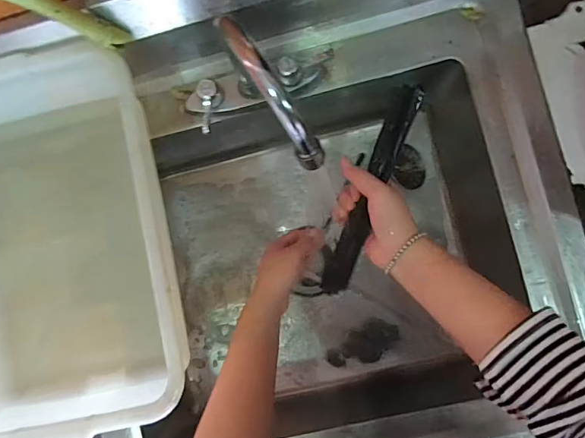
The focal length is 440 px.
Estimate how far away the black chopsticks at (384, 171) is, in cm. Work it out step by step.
Edge pixels: (415, 85), (327, 294)
True size ≈ 24.7 cm
Apparent size = √((415 − 327)² + (294 − 85)²) = 227 px
Distance from the camera = focal length × true size / apparent size = 440 × 24.7 / 227 = 47.9 cm
